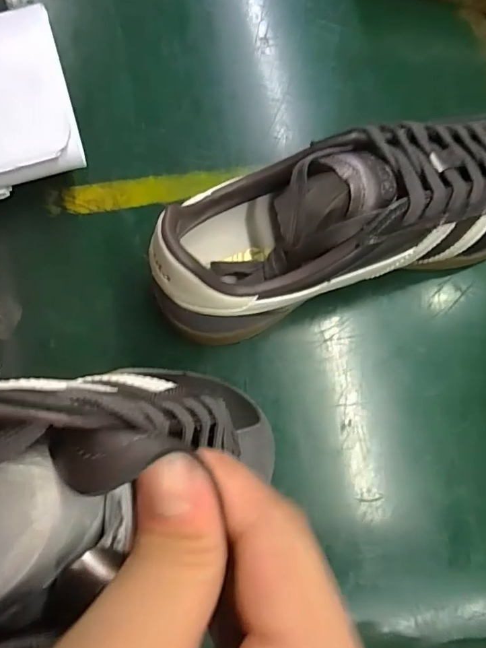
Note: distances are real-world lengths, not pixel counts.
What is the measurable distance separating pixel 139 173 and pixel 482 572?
0.317m

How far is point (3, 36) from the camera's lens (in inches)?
10.95

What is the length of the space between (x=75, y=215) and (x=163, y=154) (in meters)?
0.073

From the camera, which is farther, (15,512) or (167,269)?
(167,269)

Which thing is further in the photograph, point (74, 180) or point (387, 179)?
point (74, 180)

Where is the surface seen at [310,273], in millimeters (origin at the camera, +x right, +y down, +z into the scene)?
(32, -25, 225)

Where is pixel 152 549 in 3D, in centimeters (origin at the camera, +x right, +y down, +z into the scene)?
(-2.0, 4.8, 10.4)

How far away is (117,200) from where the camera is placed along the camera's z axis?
30.9 centimetres

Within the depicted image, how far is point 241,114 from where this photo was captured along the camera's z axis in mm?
340

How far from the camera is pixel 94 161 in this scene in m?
0.309

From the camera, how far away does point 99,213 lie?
0.305 metres

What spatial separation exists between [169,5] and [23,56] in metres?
0.131

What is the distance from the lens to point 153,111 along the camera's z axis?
12.64 inches

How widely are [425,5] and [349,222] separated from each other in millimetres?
262

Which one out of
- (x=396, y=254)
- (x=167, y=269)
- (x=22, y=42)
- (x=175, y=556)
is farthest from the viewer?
(x=22, y=42)

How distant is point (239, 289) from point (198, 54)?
221 mm

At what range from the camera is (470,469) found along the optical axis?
0.290 meters

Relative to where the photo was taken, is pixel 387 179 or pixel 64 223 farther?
pixel 64 223

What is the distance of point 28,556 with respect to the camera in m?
0.110

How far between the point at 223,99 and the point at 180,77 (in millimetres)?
35

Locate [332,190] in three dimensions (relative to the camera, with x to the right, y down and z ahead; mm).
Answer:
(46, -70, 243)

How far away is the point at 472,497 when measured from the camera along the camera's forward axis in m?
0.287

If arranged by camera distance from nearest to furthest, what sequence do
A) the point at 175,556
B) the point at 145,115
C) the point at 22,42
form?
the point at 175,556
the point at 22,42
the point at 145,115
